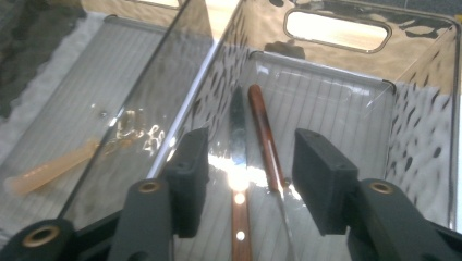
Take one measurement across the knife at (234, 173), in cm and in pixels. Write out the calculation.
Actual size ≈ 1.6 cm
Edge pixels: (228, 174), (246, 173)
Size in pixels = √((246 − 228)² + (174 − 173)²) = 18 px
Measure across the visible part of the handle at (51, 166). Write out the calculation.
Actual size ≈ 1.6 cm
Edge pixels: (49, 160), (56, 176)
Size in pixels = √((56 − 49)² + (176 − 160)²) = 17 px
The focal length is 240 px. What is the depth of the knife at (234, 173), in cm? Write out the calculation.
Depth = focal length × actual size / size in pixels = 240 × 1.6 / 18 = 21.3 cm
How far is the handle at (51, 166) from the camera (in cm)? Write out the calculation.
Depth = focal length × actual size / size in pixels = 240 × 1.6 / 17 = 22.6 cm
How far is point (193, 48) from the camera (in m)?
0.227
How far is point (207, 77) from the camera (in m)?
0.167
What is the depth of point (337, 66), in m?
0.239
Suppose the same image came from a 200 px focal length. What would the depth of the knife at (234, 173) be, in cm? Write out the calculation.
Depth = focal length × actual size / size in pixels = 200 × 1.6 / 18 = 17.8 cm
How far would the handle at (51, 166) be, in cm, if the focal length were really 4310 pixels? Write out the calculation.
Depth = focal length × actual size / size in pixels = 4310 × 1.6 / 17 = 405.6 cm
